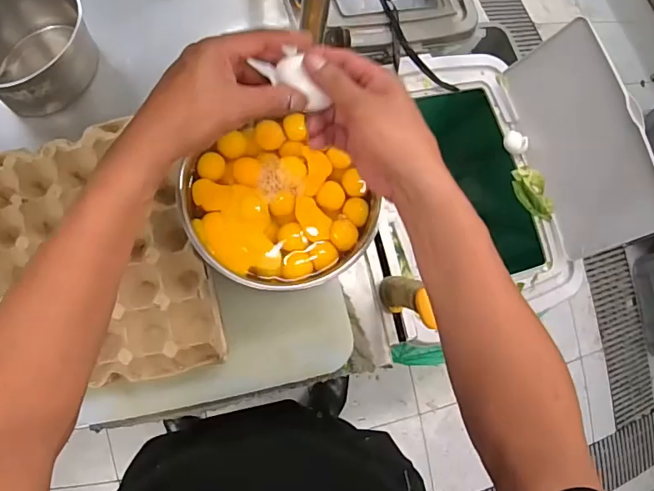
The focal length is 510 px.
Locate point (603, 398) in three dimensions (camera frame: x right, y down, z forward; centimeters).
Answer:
(98.5, 50.6, 153.3)

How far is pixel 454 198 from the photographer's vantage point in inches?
13.85

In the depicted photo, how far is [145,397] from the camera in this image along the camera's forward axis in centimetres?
53.6

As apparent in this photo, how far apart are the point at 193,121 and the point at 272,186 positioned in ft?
0.544

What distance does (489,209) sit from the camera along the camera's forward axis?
126.3 centimetres

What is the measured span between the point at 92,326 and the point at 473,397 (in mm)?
278

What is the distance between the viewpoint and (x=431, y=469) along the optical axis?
4.800 feet

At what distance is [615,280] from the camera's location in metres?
1.706

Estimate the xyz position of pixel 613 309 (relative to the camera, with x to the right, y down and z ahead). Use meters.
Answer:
(1.065, 0.217, 1.651)

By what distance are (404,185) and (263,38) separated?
153mm

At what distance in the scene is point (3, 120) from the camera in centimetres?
62.8

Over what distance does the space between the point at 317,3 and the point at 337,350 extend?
37.0cm

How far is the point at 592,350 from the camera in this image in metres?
1.582

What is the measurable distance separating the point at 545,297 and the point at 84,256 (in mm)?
778

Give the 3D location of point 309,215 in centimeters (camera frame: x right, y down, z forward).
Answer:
(-1.7, -3.0, 50.3)

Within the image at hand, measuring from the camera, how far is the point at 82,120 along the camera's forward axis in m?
0.670

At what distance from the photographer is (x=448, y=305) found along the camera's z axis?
36.7 cm
